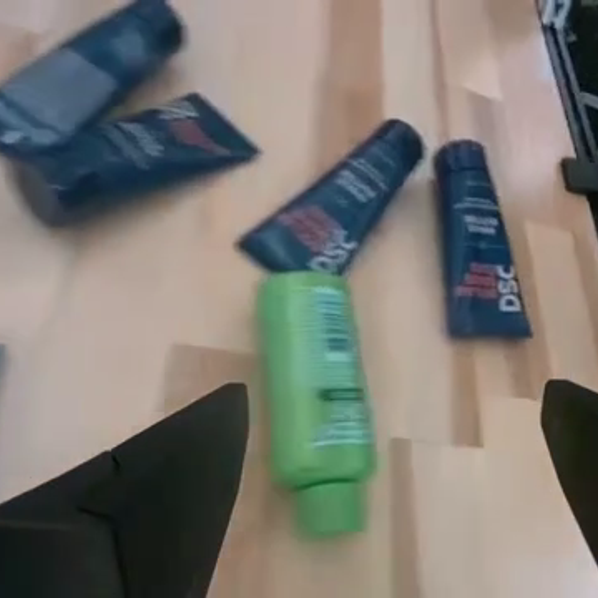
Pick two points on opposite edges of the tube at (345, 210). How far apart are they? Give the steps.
Physical size ≈ 3.6 cm
Opposite edges: (319, 178), (366, 237)
Size in the image = √((366 - 319)² + (237 - 178)²) = 75 px
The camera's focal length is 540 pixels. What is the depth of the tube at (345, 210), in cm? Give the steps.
Depth = focal length · physical size / size in the image = 540 · 3.6 / 75 = 25.9 cm
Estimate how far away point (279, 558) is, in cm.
18.3
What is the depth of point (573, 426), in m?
0.094
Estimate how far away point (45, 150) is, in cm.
21.3
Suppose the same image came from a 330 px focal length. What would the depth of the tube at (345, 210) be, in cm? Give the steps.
Depth = focal length · physical size / size in the image = 330 · 3.6 / 75 = 15.8 cm
